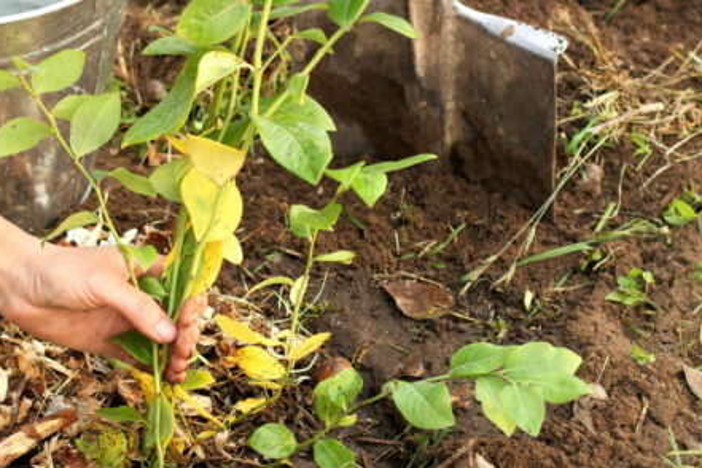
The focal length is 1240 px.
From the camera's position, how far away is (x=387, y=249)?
2490mm

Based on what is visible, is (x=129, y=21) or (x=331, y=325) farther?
(x=129, y=21)

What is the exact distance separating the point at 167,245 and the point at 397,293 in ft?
1.52

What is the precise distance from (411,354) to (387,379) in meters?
0.07

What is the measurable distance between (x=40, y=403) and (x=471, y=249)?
881mm

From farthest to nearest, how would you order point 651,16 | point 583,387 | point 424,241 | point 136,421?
point 651,16, point 424,241, point 136,421, point 583,387

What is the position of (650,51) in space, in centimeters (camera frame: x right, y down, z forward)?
(70, -42, 290)

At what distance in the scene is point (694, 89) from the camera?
9.25ft

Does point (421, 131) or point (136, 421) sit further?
point (421, 131)

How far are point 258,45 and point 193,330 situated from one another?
0.47 metres

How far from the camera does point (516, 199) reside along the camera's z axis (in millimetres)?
2561

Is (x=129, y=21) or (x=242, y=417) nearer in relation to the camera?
(x=242, y=417)

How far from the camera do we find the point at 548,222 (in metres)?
2.52

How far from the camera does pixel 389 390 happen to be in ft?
6.58

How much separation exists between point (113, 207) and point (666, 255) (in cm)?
112

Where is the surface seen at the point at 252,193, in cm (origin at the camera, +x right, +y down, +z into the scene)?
(-21, -8, 261)

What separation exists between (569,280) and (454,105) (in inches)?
17.8

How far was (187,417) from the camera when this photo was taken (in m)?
2.14

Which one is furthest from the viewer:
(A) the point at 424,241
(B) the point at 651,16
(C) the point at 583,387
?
(B) the point at 651,16

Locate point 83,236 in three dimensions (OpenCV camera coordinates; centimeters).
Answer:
(-54, 1, 252)

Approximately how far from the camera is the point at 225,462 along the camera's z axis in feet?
6.91

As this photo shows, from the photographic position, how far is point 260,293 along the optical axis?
241cm

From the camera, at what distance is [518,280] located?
7.87 feet
